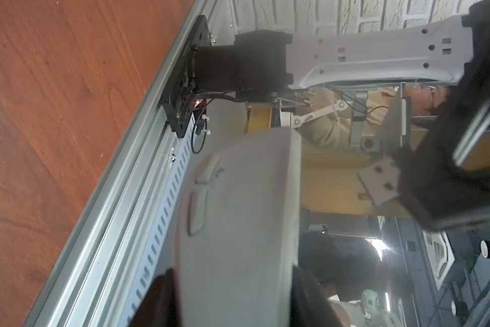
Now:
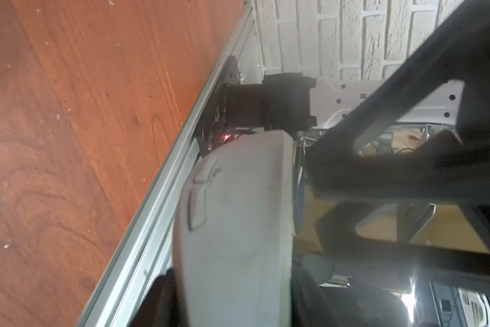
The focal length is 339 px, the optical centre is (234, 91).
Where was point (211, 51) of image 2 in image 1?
[177, 10]
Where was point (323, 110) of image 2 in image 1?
[300, 67]
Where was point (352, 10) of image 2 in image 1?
out of view
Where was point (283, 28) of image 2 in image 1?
out of view
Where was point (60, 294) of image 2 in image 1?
[1, 292]
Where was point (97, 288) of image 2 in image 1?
[49, 278]
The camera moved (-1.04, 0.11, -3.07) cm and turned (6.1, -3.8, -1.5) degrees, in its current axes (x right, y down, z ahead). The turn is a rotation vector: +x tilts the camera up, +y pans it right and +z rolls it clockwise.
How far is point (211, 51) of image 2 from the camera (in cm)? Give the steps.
Match in image 1: (177, 10)
Lens distortion: small, but non-square pixels can throw off triangulation
Depth by eye: about 49.8 cm
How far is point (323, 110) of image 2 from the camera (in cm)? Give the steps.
Match in image 1: (300, 67)
Lens distortion: small
With the camera's turn undone = (300, 67) rotated by (-6.1, 3.8, 1.5) degrees = (324, 105)
Parallax in y = 105 - 110 = -5 px, too small to triangulate
Depth by eye: about 44.9 cm
